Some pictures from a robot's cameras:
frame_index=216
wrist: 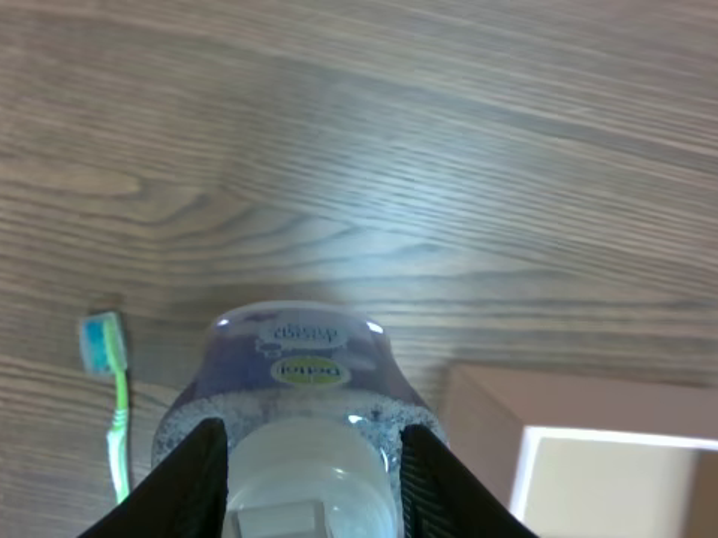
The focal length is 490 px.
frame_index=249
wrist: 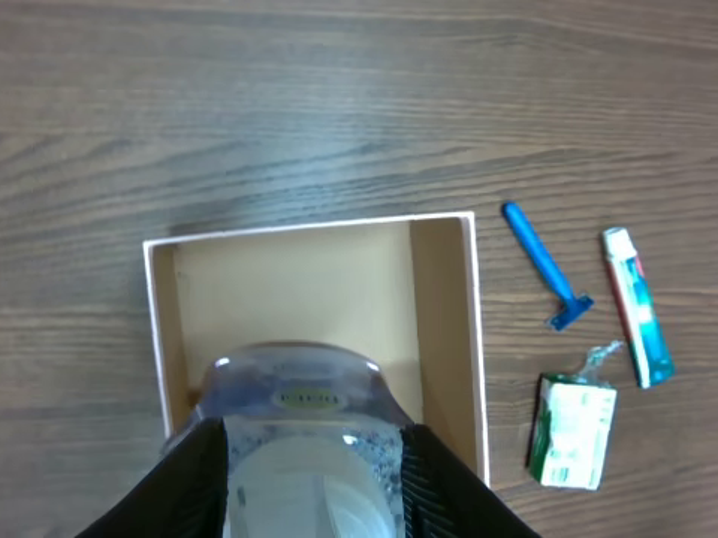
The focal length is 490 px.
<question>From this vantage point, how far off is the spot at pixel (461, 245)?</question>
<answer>~11.4 inches</answer>
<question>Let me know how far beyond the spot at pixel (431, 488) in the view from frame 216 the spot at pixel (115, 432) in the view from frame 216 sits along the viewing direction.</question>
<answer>~8.5 inches</answer>
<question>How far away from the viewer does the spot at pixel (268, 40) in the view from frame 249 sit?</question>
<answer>~13.8 inches</answer>
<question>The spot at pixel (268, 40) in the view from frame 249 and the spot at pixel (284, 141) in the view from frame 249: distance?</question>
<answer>~2.9 inches</answer>
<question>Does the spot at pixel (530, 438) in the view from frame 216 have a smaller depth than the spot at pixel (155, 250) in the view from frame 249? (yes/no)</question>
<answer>yes</answer>
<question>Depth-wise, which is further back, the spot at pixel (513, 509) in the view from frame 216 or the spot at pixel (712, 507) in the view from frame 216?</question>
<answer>the spot at pixel (712, 507) in the view from frame 216</answer>
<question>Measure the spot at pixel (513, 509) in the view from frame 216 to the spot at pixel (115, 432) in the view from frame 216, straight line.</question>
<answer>~9.0 inches</answer>
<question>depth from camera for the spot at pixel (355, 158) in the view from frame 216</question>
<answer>~11.8 inches</answer>
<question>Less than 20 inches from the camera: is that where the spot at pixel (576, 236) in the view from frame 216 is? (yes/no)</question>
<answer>yes</answer>
